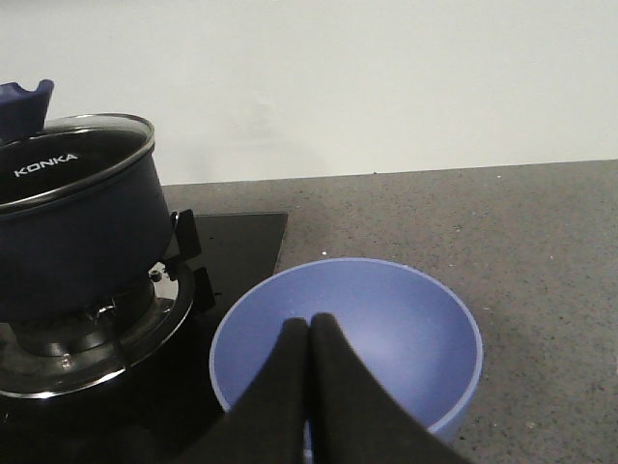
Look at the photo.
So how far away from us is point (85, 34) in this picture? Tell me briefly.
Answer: In this image, the depth of point (85, 34) is roughly 551 millimeters.
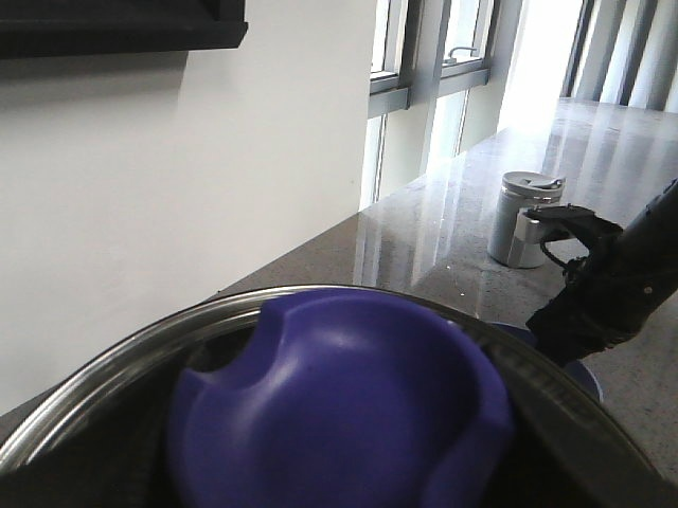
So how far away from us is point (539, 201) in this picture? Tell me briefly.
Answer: In this image, the depth of point (539, 201) is roughly 738 millimeters.
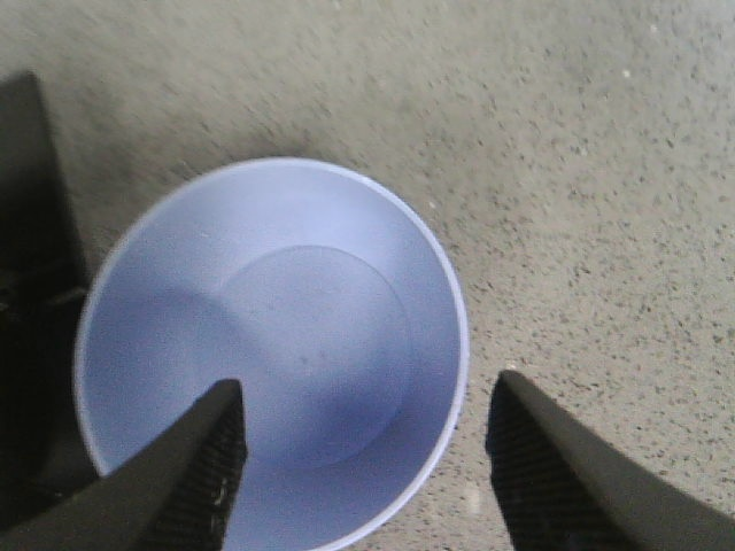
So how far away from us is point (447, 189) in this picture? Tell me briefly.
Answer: In this image, the depth of point (447, 189) is roughly 293 millimeters.
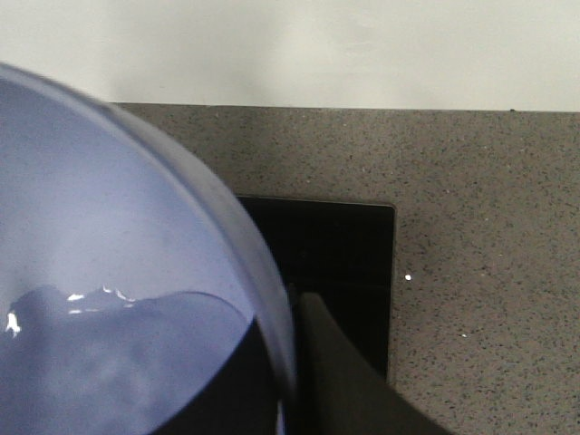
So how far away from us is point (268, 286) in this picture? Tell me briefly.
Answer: In this image, the depth of point (268, 286) is roughly 104 millimeters.
